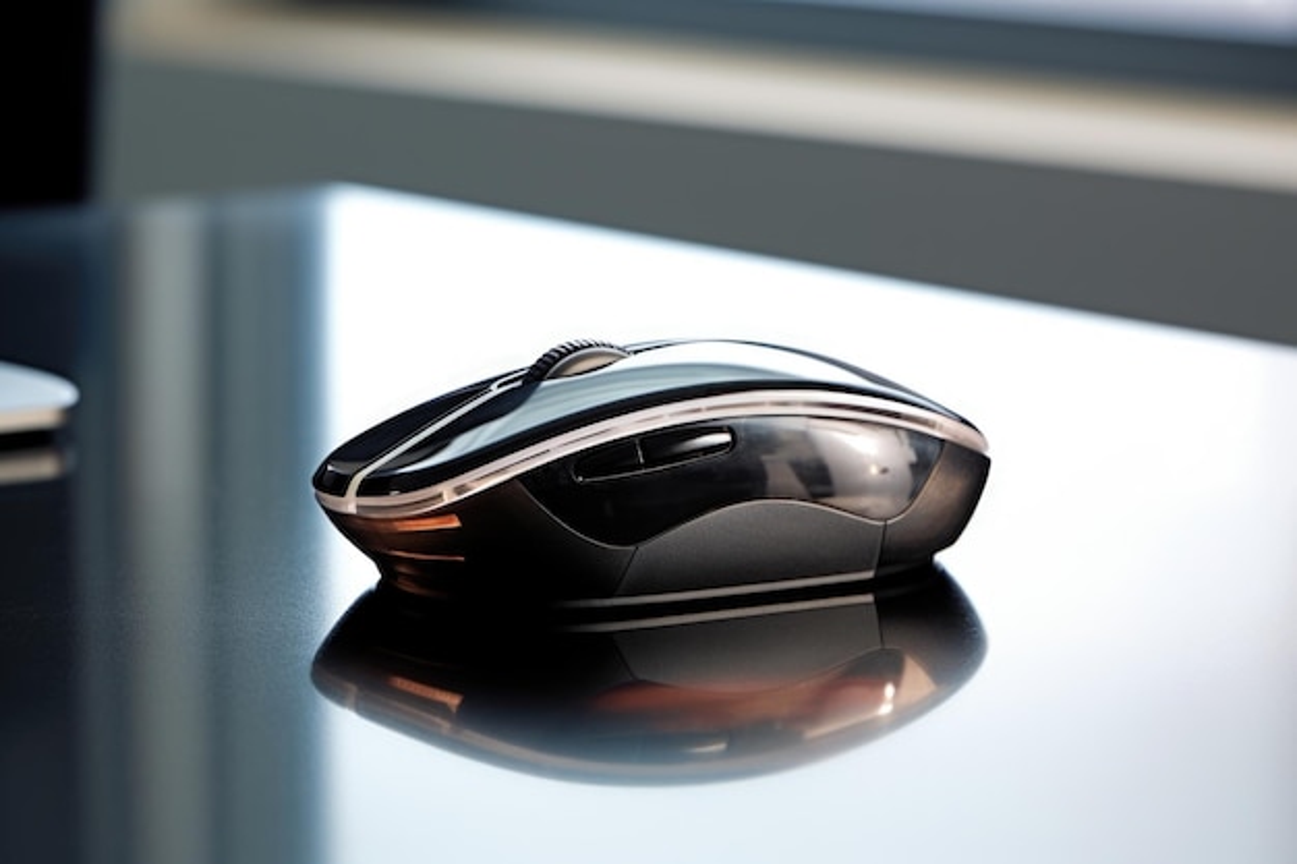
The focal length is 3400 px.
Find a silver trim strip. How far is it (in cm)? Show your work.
Pixel: (639, 427)
Endpoints: (315, 496), (981, 434)
Span in the image = √((981 - 315)² + (496 - 434)²) = 669 px
True span ≈ 9.9 cm
Depth = focal length · true span / span in the image = 3400 · 9.9 / 669 = 50.3 cm
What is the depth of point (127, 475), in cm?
58.4
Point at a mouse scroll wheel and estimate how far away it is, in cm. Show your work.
Pixel: (572, 359)
Endpoints: (523, 376), (628, 351)
Span in the image = √((628 - 523)² + (376 - 351)²) = 108 px
True span ≈ 1.7 cm
Depth = focal length · true span / span in the image = 3400 · 1.7 / 108 = 53.5 cm
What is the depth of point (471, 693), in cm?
46.8
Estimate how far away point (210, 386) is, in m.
0.66
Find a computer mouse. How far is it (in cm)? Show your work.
Pixel: (655, 477)
Endpoints: (320, 496), (985, 458)
Span in the image = √((985 - 320)² + (496 - 458)²) = 666 px
True span ≈ 9.9 cm
Depth = focal length · true span / span in the image = 3400 · 9.9 / 666 = 50.5 cm
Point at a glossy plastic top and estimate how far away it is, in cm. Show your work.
Pixel: (591, 398)
Endpoints: (324, 467), (958, 417)
Span in the image = √((958 - 324)² + (467 - 417)²) = 636 px
True span ≈ 9.5 cm
Depth = focal length · true span / span in the image = 3400 · 9.5 / 636 = 50.8 cm
